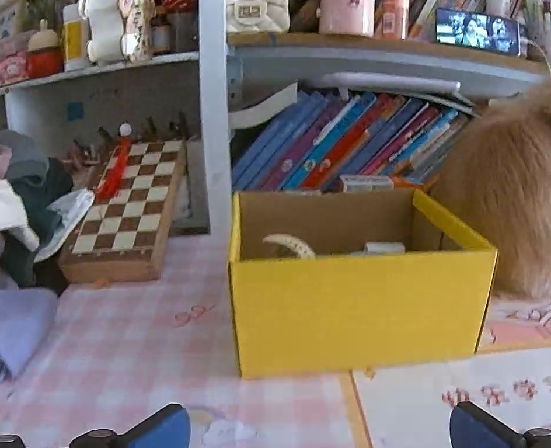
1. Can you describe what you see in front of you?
I see an open box with a few items inside on a pink checkered surface, with a chessboard, a row of books and something brown and furry behind it.
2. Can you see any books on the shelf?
Yes, several books
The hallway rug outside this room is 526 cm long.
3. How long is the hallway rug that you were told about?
The hallway rug is 526 cm long.
4. How much distance separates the camera from the spot located at (x=537, y=180)?
Approx. 46.7 centimetres.
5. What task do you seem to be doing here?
Possibly handling items in an open box
